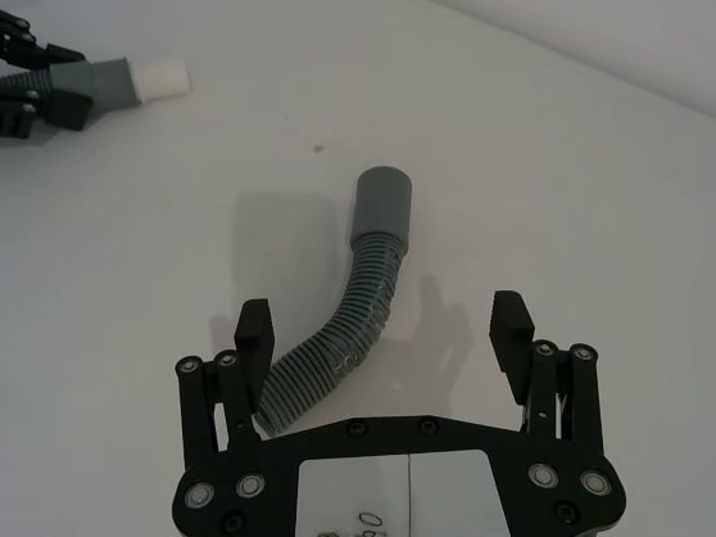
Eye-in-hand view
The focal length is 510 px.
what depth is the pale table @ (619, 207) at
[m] 0.254
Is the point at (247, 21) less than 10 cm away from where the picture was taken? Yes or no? no
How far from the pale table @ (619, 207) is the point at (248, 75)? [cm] 20.6
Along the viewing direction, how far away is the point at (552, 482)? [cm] 10.4
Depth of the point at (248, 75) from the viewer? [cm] 26.9
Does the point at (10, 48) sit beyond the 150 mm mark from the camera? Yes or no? yes
